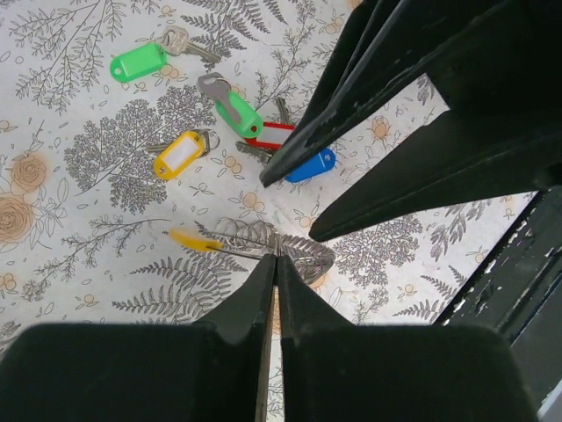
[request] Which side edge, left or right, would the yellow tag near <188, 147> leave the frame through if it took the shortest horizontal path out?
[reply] left
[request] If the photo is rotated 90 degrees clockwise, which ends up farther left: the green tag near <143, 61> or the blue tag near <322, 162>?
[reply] the blue tag
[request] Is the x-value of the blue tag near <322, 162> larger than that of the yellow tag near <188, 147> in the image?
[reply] yes
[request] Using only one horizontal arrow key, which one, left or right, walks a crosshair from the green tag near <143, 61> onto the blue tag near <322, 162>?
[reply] right
